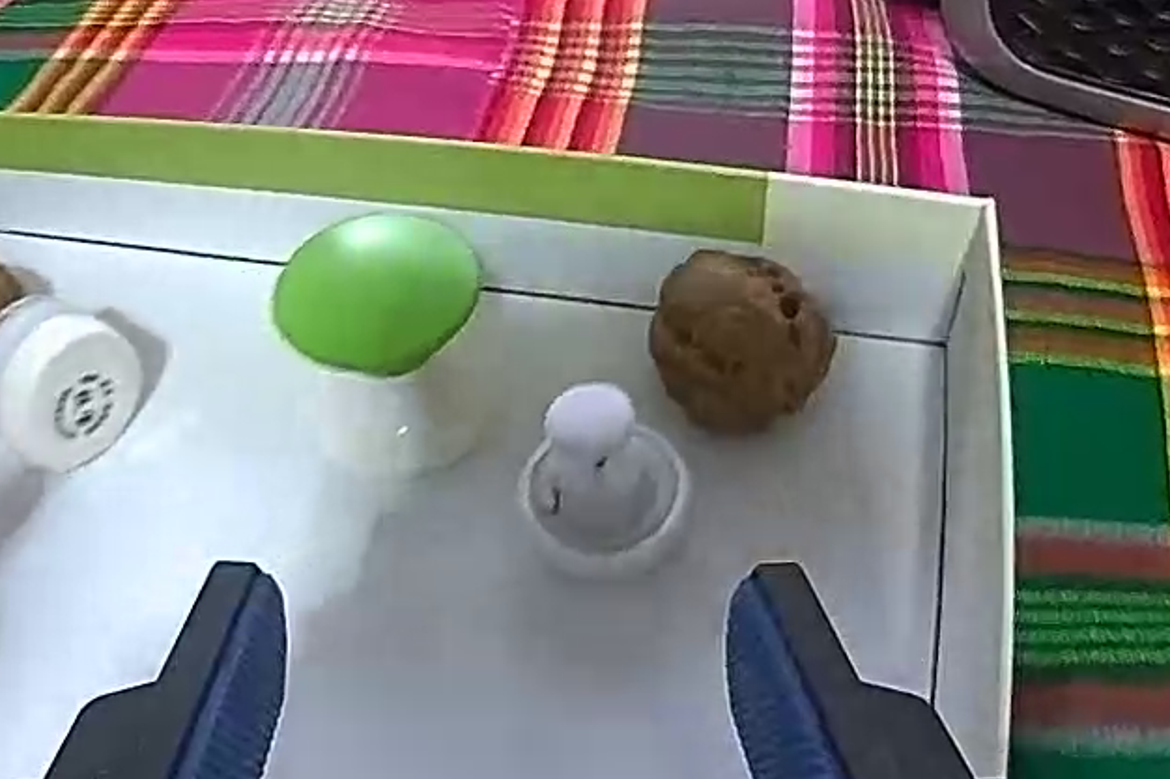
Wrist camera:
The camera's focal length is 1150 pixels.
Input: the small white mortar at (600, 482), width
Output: Somewhere near 2.5 cm.
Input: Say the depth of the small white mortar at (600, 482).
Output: Roughly 16.5 cm.
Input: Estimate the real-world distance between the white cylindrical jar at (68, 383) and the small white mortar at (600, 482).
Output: About 9.3 cm.
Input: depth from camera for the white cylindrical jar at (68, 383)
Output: 18.9 cm.
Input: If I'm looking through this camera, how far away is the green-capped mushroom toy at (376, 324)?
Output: Around 17.5 cm.
